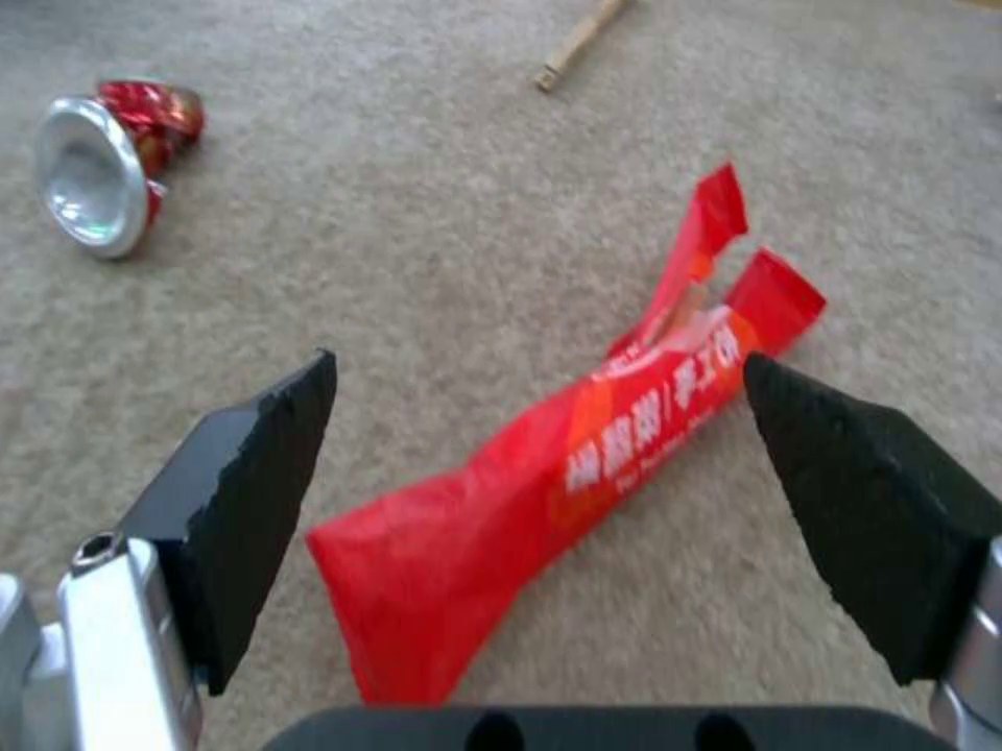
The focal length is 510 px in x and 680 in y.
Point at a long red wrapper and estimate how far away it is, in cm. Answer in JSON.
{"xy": [426, 564], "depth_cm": 15.2}
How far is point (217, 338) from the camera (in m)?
0.240
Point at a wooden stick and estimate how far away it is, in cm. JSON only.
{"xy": [558, 64], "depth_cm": 42.4}
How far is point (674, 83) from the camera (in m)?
0.450
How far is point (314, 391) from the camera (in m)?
0.113
